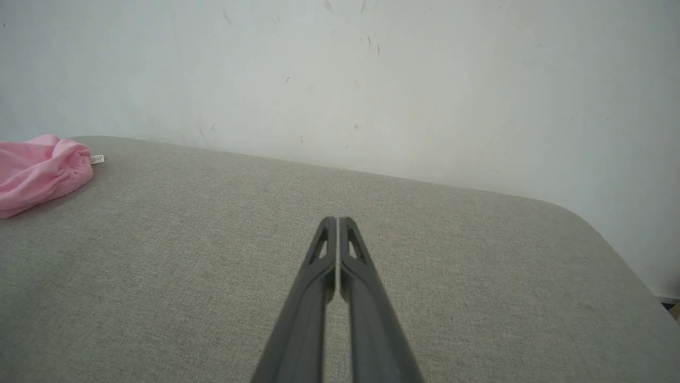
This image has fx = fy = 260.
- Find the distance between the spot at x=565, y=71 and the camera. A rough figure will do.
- Its depth is about 17in.
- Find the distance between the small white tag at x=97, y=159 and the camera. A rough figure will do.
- Its depth is about 17in.
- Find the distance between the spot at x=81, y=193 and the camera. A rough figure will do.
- Its depth is about 14in.
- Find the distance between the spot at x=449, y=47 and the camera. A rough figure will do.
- Its depth is about 18in.
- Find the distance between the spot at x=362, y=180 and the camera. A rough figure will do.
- Its depth is about 17in.
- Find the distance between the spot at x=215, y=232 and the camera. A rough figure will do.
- Its depth is about 12in.
